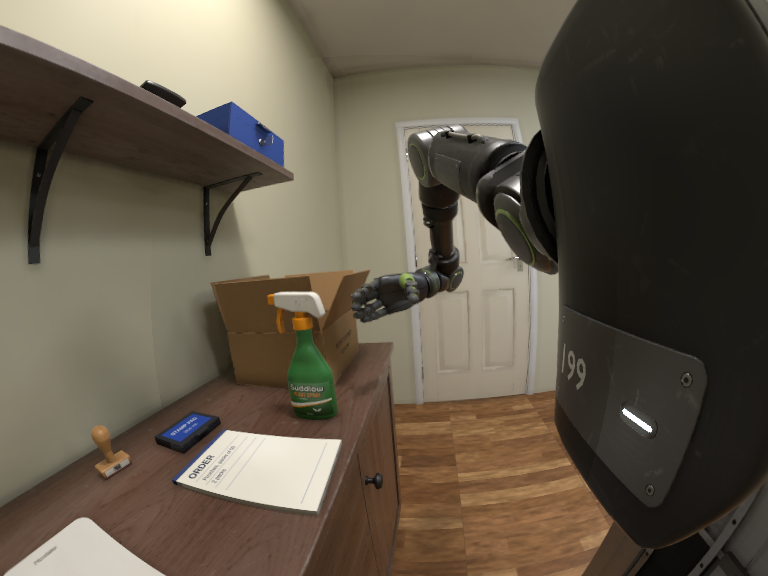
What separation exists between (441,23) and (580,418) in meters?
2.10

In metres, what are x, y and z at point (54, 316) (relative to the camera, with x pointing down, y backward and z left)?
(0.045, -0.258, 0.522)

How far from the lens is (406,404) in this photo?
2.08 metres

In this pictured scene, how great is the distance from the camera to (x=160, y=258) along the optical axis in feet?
1.72

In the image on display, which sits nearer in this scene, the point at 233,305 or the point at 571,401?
the point at 571,401

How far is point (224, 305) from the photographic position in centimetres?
59.6

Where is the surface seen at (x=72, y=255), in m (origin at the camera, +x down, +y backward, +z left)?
(-0.054, -0.298, 0.522)

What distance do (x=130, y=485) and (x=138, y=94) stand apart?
523 millimetres

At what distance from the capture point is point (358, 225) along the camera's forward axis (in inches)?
79.01

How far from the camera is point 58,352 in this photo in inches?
10.14

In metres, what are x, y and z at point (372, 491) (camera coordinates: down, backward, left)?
(0.457, -0.558, 0.026)

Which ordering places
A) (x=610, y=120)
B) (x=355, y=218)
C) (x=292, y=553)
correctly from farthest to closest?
1. (x=355, y=218)
2. (x=292, y=553)
3. (x=610, y=120)

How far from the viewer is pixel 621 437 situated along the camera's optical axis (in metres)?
0.07

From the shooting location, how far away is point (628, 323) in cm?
8.0

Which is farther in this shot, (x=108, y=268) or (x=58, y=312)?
(x=108, y=268)

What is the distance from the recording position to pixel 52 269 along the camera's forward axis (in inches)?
10.11

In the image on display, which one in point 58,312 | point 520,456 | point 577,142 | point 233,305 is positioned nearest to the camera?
point 577,142

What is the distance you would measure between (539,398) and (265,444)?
6.779 feet

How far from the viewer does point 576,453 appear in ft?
0.36

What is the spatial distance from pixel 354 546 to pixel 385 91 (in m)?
2.42

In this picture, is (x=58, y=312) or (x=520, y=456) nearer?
(x=58, y=312)

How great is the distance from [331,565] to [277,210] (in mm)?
1140

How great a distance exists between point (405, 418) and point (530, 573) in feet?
4.40
